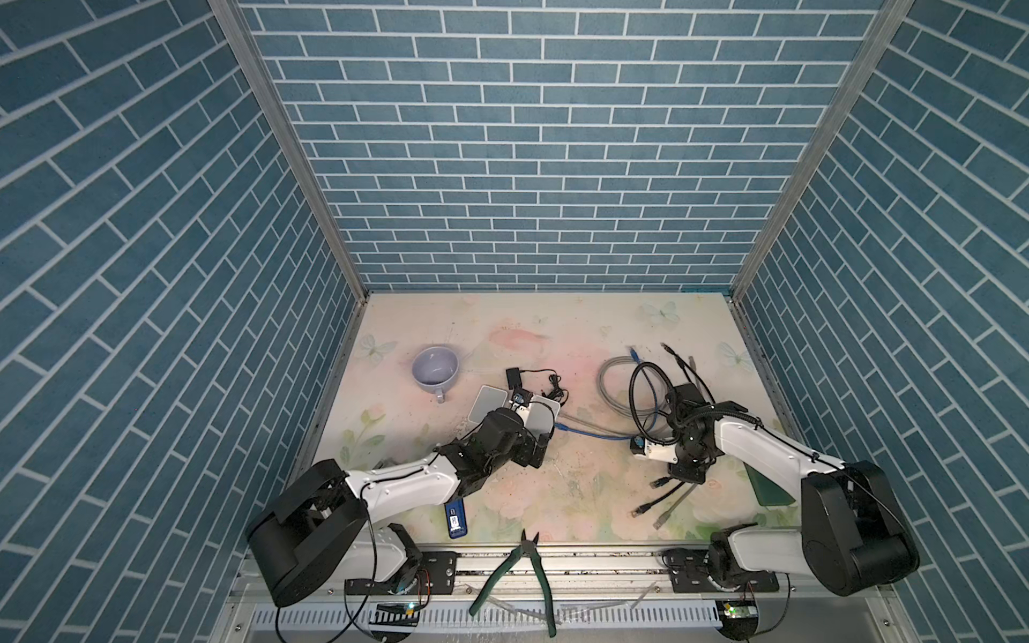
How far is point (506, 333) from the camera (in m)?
1.145
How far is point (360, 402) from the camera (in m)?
0.995
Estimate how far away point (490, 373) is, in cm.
105.1
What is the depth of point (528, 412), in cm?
77.8
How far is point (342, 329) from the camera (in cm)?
118.8
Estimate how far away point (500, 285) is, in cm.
127.4
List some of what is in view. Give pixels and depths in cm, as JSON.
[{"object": "lavender ceramic cup", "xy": [435, 369], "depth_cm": 103.4}]
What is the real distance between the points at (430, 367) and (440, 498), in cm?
45.7
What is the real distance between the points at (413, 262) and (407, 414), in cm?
47.1
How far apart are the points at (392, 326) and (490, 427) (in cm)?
62.2
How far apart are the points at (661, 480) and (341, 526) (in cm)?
67.1
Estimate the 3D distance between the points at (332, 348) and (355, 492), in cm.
75.3
